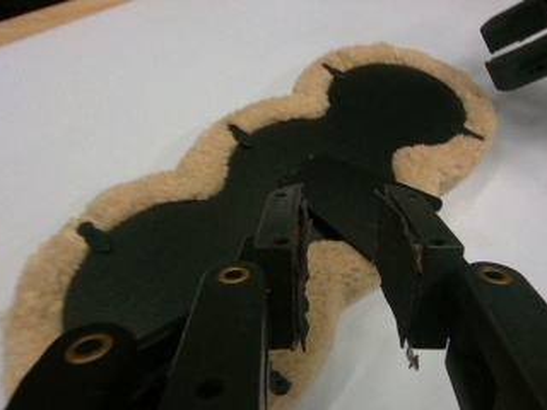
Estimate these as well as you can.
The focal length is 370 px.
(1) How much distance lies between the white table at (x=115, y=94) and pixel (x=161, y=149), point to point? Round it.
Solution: 3 in
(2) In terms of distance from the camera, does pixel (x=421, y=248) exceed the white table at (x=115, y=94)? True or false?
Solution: false
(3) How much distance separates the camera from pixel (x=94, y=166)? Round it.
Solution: 9 in
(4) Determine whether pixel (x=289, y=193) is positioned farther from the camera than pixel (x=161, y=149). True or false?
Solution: false
